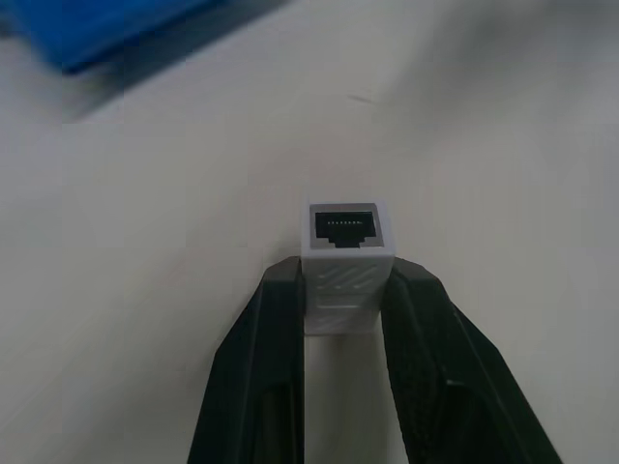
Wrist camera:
the spot at [367, 229] → the white coupler at [347, 254] length (centimeters): 0.8
the spot at [76, 119] → the spot at [282, 340] length (centimeters): 12.7
the spot at [325, 270] → the spot at [356, 291] length (centimeters): 1.1
